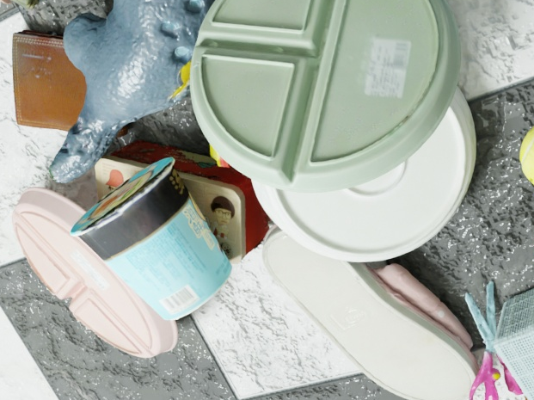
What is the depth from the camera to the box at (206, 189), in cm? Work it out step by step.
Edge pixels: (98, 160), (264, 237)
Physical size across the view ≈ 18.5 cm
Apparent size = √((264 − 98)² + (237 − 160)²) = 183 px
Focal length ≈ 790 px
Depth = focal length × physical size / apparent size = 790 × 18.5 / 183 = 79.9 cm
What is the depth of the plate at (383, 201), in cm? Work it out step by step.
Edge pixels: (270, 220), (475, 128)
Physical size across the view ≈ 19.7 cm
Apparent size = √((475 − 270)² + (220 − 128)²) = 225 px
Depth = focal length × physical size / apparent size = 790 × 19.7 / 225 = 69.2 cm
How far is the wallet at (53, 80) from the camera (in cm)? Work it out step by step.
Edge pixels: (50, 34), (50, 129)
Physical size across the view ≈ 9.7 cm
Apparent size = 129 − 34 = 95 px
Depth = focal length × physical size / apparent size = 790 × 9.7 / 95 = 80.7 cm
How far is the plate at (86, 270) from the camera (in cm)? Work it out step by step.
Edge pixels: (21, 194), (154, 356)
Physical size across the view ≈ 22.2 cm
Apparent size = √((154 − 21)² + (356 − 194)²) = 210 px
Depth = focal length × physical size / apparent size = 790 × 22.2 / 210 = 83.5 cm
